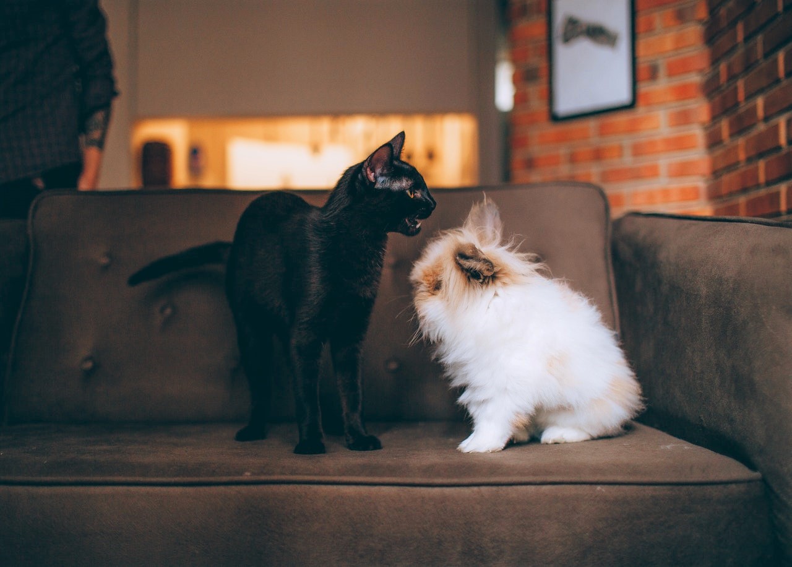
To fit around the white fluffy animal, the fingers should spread 6.7 inches.
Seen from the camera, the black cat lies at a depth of 35.1 inches.
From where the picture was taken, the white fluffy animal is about 36.1 inches away.
